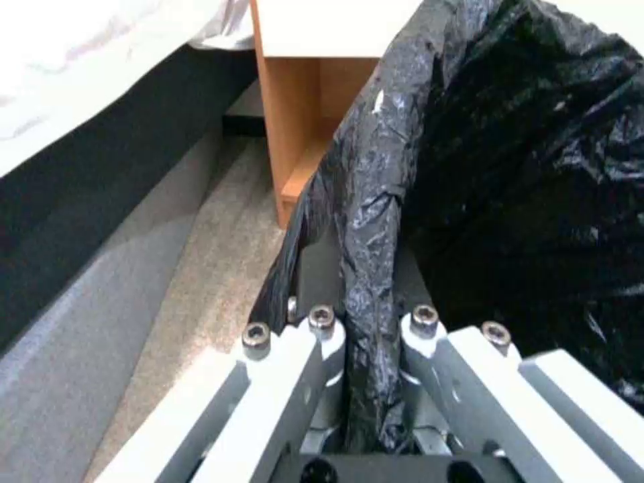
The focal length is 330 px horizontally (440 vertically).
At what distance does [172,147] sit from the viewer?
0.512m

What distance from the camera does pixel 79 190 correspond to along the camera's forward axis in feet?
1.174

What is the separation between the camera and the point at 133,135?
0.420 metres

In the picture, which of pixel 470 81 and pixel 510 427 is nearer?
pixel 510 427

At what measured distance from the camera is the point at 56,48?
27.3cm

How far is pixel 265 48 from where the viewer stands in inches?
21.19

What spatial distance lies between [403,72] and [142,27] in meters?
0.341

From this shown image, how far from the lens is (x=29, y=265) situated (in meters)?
0.316

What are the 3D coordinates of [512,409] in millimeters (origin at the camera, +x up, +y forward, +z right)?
(-25, 64, 38)

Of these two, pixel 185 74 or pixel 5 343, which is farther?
pixel 185 74

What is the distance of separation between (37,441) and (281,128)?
19.52 inches

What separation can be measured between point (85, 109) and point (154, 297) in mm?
314

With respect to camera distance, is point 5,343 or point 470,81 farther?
point 5,343

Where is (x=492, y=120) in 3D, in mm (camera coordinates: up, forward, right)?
(47, 169, 89)

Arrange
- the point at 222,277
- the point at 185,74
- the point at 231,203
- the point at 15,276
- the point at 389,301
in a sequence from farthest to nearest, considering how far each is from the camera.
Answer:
the point at 231,203, the point at 222,277, the point at 185,74, the point at 15,276, the point at 389,301

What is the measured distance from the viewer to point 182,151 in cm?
54.2

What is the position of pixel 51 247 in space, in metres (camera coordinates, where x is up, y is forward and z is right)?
(-0.004, 0.338, -0.283)

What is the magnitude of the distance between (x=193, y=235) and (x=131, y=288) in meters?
0.237

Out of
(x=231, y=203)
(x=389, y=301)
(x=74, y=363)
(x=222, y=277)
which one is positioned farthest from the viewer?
(x=231, y=203)

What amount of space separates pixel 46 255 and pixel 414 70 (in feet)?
1.279

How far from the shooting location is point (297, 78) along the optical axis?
2.270ft

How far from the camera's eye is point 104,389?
44.4cm

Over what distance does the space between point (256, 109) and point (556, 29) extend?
93.7cm
